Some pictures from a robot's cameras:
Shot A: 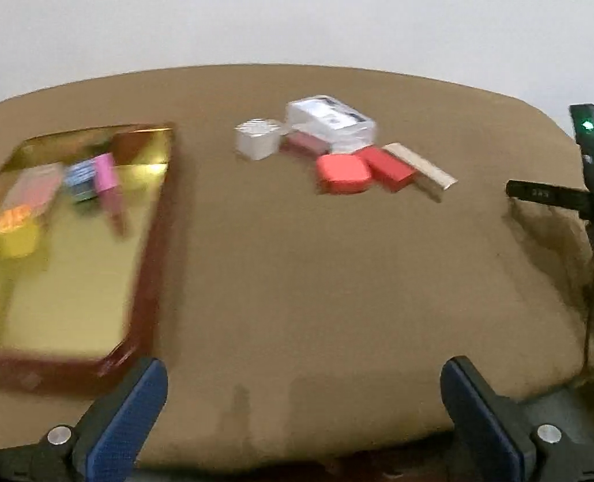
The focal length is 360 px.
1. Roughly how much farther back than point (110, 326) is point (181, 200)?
3.9 inches.
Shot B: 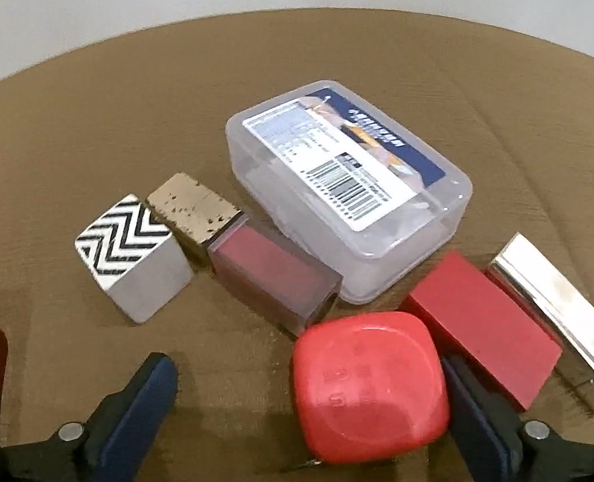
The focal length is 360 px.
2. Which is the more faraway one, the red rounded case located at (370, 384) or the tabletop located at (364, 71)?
The tabletop.
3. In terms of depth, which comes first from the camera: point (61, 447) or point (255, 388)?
Point (61, 447).
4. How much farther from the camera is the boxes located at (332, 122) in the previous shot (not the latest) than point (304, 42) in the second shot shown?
3.9 inches.
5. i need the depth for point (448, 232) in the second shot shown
5.4 inches.
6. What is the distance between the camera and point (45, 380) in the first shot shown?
6.7 inches.
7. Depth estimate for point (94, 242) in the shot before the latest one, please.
10.8 inches.
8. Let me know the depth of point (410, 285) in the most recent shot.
5.4 inches.
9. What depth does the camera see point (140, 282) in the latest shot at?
4.5 inches.
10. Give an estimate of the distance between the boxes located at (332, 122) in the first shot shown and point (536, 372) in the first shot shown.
12.0 inches.
